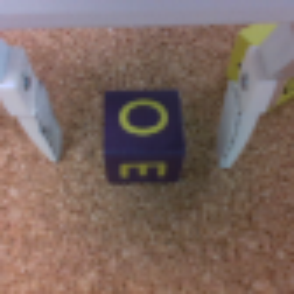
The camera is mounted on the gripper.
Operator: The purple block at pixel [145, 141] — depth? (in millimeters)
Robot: 158 mm
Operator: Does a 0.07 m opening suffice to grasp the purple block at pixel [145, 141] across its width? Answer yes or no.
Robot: yes
